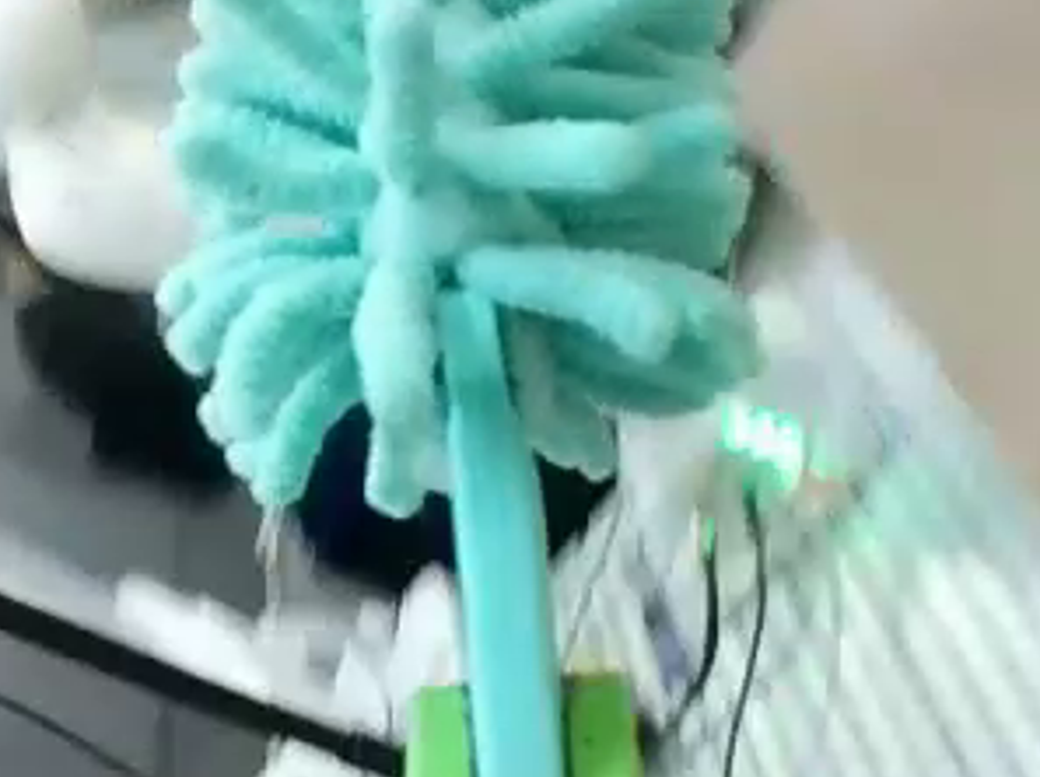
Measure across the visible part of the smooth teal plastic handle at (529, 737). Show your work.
True size: about 1.0 cm
Edge pixels: (470, 742), (561, 735)
Size in the image = sqrt((561 - 470)^2 + (742 - 735)^2) = 91 px
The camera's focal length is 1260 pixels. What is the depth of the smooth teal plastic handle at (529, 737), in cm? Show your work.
Depth = focal length * true size / size in the image = 1260 * 1.0 / 91 = 13.8 cm
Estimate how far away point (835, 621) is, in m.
0.893
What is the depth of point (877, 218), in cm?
81.6
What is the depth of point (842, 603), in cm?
89.1
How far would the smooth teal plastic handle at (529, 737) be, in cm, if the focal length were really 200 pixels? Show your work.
Depth = focal length * true size / size in the image = 200 * 1.0 / 91 = 2.2 cm
